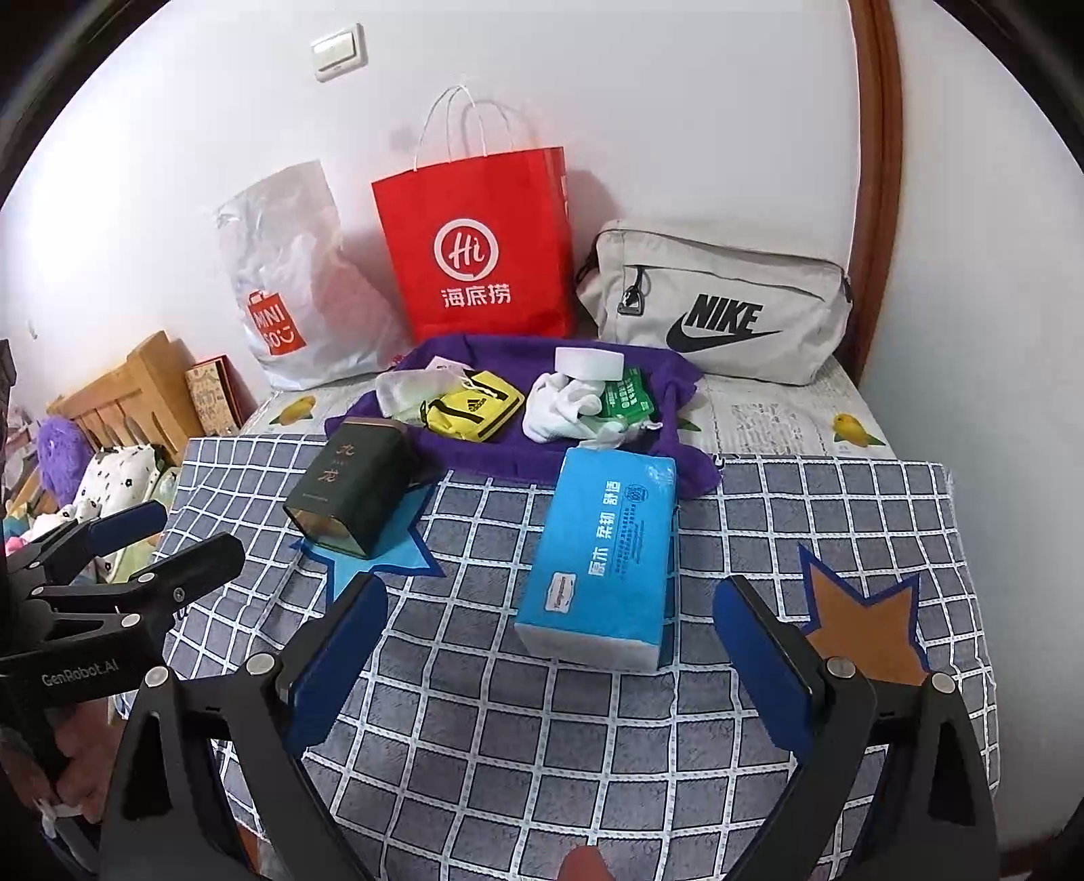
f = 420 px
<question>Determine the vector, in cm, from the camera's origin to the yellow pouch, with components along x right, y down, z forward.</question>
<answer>(-8.2, -5.2, 43.2)</answer>
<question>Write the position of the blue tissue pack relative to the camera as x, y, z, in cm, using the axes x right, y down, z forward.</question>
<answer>(2.5, 8.6, 23.4)</answer>
